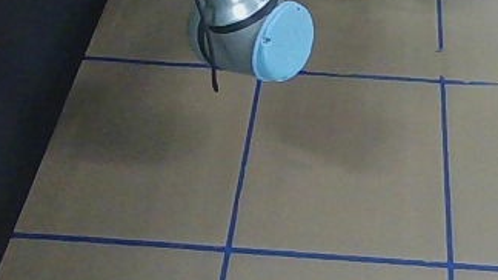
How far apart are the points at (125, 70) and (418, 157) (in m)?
0.67
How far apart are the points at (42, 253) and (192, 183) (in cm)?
28.5
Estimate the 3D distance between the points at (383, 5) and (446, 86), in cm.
26.9
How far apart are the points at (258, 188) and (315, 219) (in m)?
0.13
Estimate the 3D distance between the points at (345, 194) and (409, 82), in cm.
30.2
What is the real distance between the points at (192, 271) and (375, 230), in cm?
33.5
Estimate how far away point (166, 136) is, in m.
1.16
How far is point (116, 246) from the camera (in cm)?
102.8
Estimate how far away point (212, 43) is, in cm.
84.2
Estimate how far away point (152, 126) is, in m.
1.17
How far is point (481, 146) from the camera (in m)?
1.15
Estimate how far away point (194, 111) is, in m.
1.19
